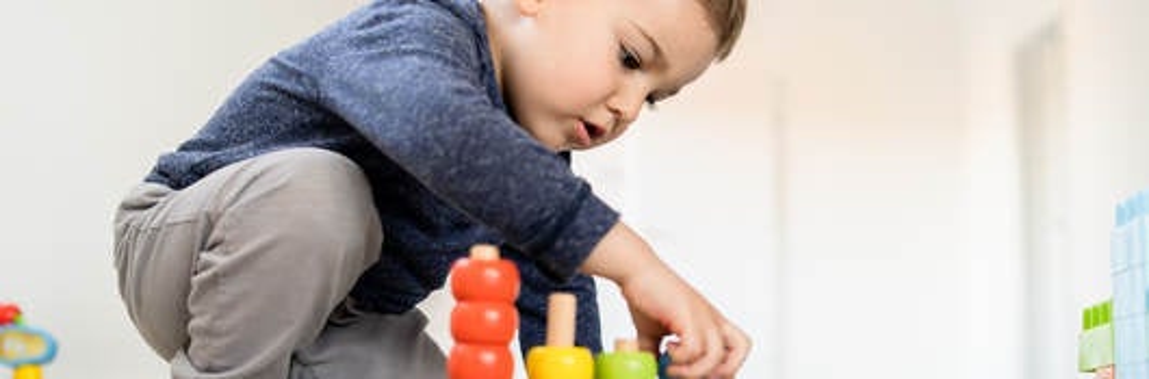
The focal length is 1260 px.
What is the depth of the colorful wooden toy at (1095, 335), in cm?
101.7
